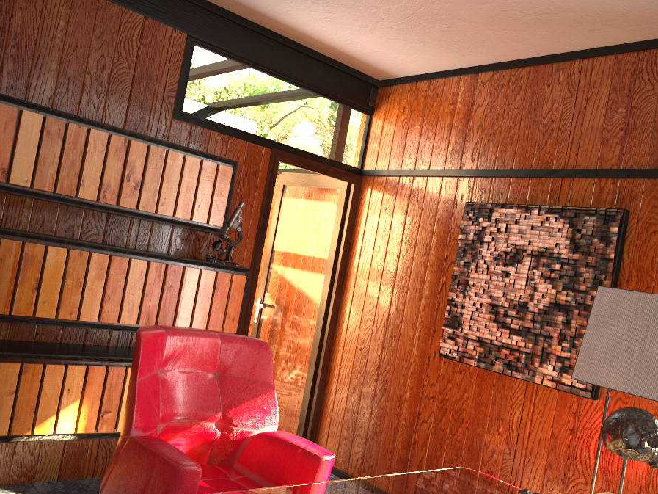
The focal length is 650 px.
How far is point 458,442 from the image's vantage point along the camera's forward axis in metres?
3.45

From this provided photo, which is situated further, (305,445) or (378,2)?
(378,2)

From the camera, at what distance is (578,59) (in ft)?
10.7

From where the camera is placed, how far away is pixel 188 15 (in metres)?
3.49

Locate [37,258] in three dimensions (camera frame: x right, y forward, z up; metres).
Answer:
(-1.25, 2.81, -0.05)

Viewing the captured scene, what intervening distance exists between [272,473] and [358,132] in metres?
2.59

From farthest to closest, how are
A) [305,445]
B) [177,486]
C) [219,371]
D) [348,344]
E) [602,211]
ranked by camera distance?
[348,344] > [602,211] > [219,371] > [305,445] > [177,486]

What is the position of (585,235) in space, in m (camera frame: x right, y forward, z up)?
(1.21, 3.03, 0.05)

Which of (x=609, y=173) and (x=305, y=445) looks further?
(x=609, y=173)

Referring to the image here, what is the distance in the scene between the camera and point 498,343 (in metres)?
3.28

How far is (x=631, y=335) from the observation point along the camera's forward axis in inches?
68.0

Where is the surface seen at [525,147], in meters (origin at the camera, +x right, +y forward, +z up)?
(1.04, 3.42, 0.53)

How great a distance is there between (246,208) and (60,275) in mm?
1222

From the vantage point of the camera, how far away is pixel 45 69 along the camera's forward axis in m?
3.06

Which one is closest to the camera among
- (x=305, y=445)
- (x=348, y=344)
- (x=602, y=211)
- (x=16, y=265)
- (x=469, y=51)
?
(x=305, y=445)

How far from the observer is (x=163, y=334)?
93.9 inches

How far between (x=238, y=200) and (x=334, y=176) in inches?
28.4

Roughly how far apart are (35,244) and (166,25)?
1.36 m

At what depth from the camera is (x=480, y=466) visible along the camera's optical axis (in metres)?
3.32

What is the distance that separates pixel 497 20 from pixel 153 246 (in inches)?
81.6

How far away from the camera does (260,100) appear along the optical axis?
3.84 meters

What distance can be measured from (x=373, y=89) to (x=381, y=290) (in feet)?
4.44

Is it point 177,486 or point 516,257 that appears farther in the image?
point 516,257
